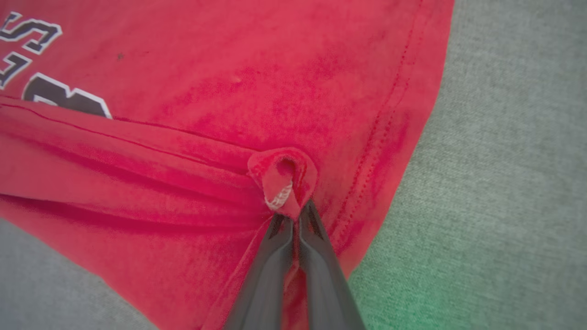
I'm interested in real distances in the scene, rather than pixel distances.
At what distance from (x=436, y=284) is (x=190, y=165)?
11.6 centimetres

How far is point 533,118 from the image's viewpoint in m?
0.094

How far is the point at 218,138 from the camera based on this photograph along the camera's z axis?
4.11 inches

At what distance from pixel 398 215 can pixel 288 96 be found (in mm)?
71

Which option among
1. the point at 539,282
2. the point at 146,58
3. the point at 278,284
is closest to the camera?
the point at 278,284

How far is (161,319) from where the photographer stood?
101mm

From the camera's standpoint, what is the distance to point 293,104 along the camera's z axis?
10.2 cm

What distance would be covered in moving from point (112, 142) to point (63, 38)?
0.296 feet

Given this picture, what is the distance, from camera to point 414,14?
0.107 meters

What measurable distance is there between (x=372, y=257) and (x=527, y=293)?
0.063 metres

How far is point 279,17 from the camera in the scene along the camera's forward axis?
0.109 meters

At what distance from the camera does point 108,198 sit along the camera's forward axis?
108 millimetres

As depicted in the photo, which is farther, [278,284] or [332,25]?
[332,25]

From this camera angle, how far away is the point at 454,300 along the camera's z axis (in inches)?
3.49

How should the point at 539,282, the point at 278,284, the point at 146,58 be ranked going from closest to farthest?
the point at 278,284, the point at 539,282, the point at 146,58

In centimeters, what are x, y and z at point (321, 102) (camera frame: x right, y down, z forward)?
(1.3, -2.7, 10.0)

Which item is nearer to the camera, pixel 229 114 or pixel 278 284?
pixel 278 284

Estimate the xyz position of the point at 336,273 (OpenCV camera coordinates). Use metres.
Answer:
(0.012, 0.031, 0.063)

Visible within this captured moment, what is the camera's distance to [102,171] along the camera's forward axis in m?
0.112

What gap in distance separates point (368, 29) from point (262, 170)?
0.080 metres

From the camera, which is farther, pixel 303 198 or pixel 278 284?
pixel 303 198

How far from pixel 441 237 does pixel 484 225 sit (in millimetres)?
18

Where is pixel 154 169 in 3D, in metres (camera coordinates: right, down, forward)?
(-0.065, 0.003, 0.106)
